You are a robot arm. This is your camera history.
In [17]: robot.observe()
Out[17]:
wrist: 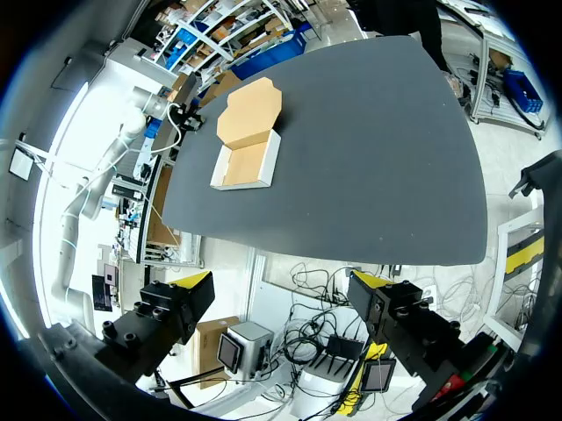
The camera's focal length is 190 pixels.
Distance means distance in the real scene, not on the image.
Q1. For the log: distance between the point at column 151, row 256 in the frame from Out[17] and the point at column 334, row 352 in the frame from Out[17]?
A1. The distance separating the point at column 151, row 256 in the frame from Out[17] and the point at column 334, row 352 in the frame from Out[17] is roughly 2.560 m.

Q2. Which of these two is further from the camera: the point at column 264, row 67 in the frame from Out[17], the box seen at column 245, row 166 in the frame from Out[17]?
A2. Between the point at column 264, row 67 in the frame from Out[17] and the box seen at column 245, row 166 in the frame from Out[17], the greater distance from the camera belongs to the point at column 264, row 67 in the frame from Out[17].

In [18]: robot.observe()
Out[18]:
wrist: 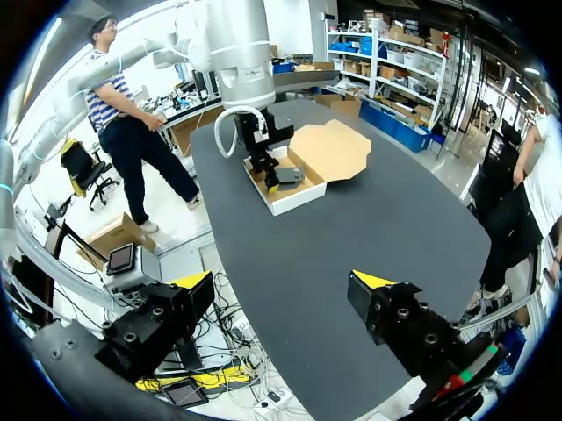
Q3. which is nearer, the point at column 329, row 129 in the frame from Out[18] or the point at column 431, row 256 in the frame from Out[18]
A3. Comparing the point at column 329, row 129 in the frame from Out[18] and the point at column 431, row 256 in the frame from Out[18], the smaller distance from the camera belongs to the point at column 431, row 256 in the frame from Out[18].

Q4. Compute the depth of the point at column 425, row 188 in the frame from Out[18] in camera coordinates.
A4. The distance between the lens and the point at column 425, row 188 in the frame from Out[18] is 0.442 m.

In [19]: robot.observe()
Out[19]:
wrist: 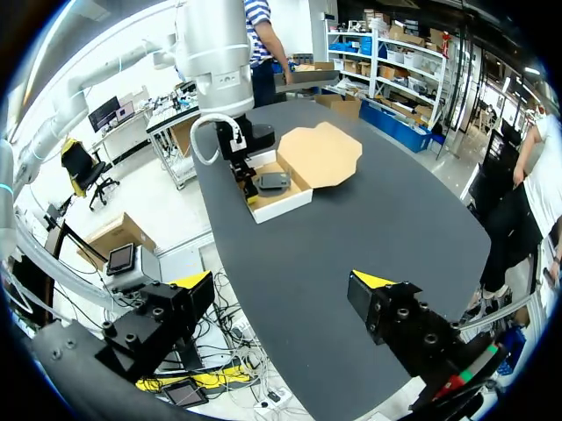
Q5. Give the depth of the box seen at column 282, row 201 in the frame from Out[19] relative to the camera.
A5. The box seen at column 282, row 201 in the frame from Out[19] sits 0.404 m from the camera.

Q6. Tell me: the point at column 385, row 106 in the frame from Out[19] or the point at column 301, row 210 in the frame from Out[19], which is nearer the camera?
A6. Of the point at column 385, row 106 in the frame from Out[19] and the point at column 301, row 210 in the frame from Out[19], the camera is closer to the point at column 301, row 210 in the frame from Out[19].

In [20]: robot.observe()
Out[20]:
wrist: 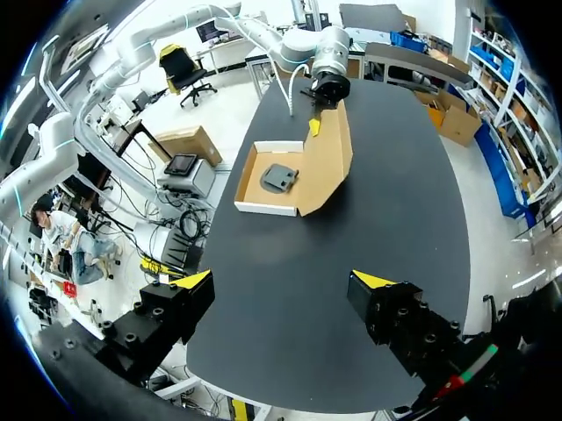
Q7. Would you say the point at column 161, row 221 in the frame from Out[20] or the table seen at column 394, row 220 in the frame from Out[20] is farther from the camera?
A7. Depth comparison of the point at column 161, row 221 in the frame from Out[20] and the table seen at column 394, row 220 in the frame from Out[20]: the farther is the point at column 161, row 221 in the frame from Out[20].

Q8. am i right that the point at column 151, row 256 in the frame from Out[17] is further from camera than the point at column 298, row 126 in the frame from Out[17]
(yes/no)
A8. Yes

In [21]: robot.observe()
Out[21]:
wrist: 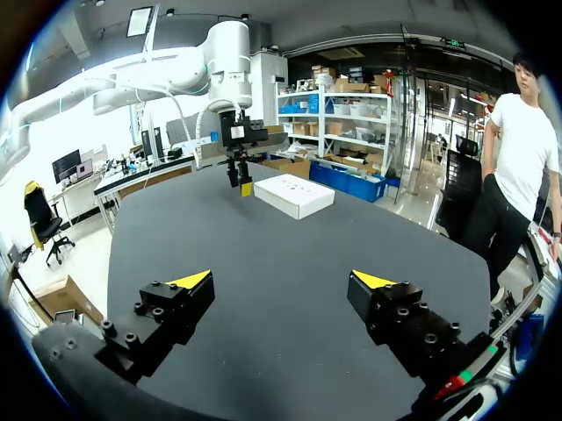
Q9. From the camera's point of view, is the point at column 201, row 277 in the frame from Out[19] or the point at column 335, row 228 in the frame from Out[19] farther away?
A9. Of the point at column 335, row 228 in the frame from Out[19] and the point at column 201, row 277 in the frame from Out[19], the more distant from the viewpoint is the point at column 335, row 228 in the frame from Out[19].

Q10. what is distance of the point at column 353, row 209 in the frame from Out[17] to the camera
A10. The point at column 353, row 209 in the frame from Out[17] is at a depth of 0.313 m.

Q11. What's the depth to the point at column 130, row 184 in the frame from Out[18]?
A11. The distance between the camera and the point at column 130, row 184 in the frame from Out[18] comes out to 0.976 m.

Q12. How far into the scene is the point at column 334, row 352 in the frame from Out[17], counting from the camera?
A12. The point at column 334, row 352 in the frame from Out[17] lies at roughly 0.772 m from the camera.

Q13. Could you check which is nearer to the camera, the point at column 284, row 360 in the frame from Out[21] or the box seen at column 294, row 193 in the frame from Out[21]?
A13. From the camera's viewpoint, the closer of the point at column 284, row 360 in the frame from Out[21] and the box seen at column 294, row 193 in the frame from Out[21] is the point at column 284, row 360 in the frame from Out[21].

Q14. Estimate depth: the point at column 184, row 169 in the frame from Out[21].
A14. The point at column 184, row 169 in the frame from Out[21] appears at a camera distance of 1.505 m.

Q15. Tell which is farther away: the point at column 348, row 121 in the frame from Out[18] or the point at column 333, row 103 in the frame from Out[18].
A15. Comparing the point at column 333, row 103 in the frame from Out[18] and the point at column 348, row 121 in the frame from Out[18], the more distant object is the point at column 333, row 103 in the frame from Out[18].

